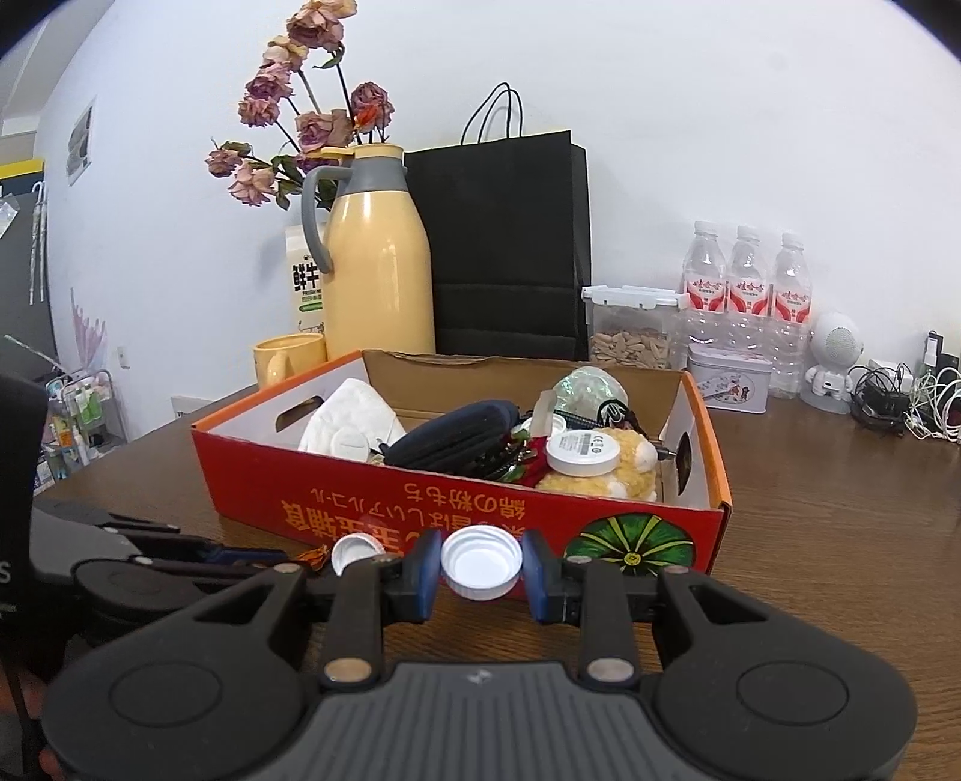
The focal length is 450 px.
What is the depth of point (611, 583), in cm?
8.5
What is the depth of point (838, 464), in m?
0.334
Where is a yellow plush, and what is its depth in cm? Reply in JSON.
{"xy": [632, 478], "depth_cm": 24.2}
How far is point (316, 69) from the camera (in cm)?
61.2
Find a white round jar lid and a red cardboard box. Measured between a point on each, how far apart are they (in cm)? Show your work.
White round jar lid: at (578, 454), depth ≈ 22.9 cm
Red cardboard box: at (305, 497), depth ≈ 23.8 cm
Gap in the image plane ≈ 15.2 cm
Depth gap = 23.8 - 22.9 = 0.9 cm
Total distance = √(gap in the image plane² + depth gap²) = √(15.2² + 0.9²) = 15.2 cm
